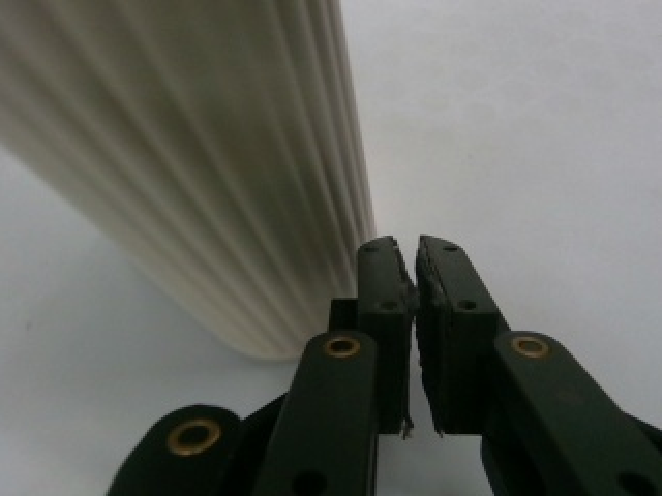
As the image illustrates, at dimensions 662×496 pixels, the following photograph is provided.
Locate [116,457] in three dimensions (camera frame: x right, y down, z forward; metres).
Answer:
(-0.057, 0.056, 0.124)

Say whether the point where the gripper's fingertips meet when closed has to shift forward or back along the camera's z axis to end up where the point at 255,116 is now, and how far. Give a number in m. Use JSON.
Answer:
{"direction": "back", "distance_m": 0.042}

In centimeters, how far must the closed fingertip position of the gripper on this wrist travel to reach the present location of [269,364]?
4.7

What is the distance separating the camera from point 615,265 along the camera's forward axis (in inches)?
4.88

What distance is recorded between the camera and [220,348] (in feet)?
0.438

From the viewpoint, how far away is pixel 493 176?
14.5cm

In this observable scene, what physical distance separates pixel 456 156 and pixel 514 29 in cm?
7.0

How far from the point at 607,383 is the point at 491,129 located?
0.297 ft

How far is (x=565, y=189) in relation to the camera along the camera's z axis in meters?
0.139

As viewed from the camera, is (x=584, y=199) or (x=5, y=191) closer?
(x=584, y=199)

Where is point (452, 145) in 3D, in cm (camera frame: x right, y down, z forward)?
(4.3, -3.6, 15.5)

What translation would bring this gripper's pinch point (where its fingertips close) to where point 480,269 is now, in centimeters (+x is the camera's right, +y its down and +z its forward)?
(2.7, 0.0, 2.0)

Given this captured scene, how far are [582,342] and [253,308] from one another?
8.7 cm

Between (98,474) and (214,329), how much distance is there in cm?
4.9

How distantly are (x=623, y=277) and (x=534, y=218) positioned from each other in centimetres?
3.0

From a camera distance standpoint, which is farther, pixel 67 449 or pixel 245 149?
pixel 67 449

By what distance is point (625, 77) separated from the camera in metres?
0.156

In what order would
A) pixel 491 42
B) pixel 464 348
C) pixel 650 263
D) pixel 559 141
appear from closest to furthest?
pixel 464 348
pixel 650 263
pixel 559 141
pixel 491 42

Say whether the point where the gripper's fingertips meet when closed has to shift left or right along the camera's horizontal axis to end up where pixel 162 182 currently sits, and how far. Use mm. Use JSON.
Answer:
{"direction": "left", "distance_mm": 44}

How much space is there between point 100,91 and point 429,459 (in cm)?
10.3

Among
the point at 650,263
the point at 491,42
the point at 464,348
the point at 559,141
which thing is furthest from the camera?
the point at 491,42

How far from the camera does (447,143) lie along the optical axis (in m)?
0.155

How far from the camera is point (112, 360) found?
0.138 meters

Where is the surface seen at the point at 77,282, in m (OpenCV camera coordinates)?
(-0.082, 0.011, 0.154)

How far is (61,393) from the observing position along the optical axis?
136mm

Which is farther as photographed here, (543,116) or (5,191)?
(5,191)

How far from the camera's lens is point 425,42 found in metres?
0.182
